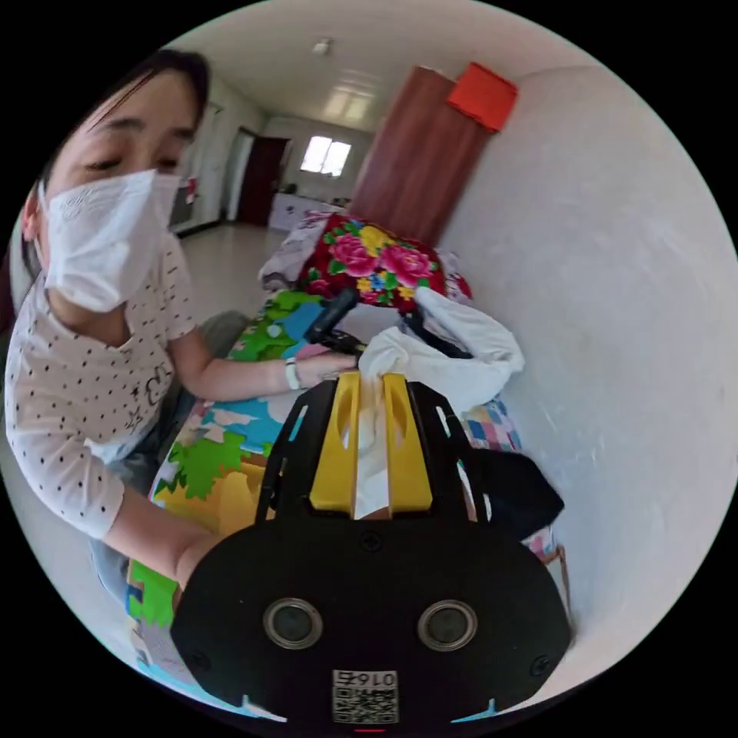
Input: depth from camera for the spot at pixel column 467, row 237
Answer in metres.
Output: approximately 1.129 metres
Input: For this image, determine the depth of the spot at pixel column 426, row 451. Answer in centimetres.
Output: approximately 7.3 centimetres
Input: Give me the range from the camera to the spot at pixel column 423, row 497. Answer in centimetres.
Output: approximately 6.0 centimetres
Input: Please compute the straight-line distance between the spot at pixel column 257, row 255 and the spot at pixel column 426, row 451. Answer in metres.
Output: approximately 3.183 metres
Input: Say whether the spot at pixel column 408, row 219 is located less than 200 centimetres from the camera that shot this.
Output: yep
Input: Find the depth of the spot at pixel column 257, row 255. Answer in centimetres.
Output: approximately 237.5 centimetres
